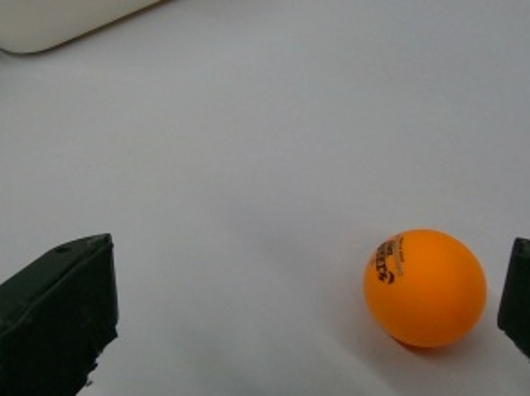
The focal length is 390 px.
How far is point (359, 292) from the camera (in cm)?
15.7
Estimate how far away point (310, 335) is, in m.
0.147
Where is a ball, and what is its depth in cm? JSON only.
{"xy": [425, 288], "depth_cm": 12.0}
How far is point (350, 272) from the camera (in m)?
0.163
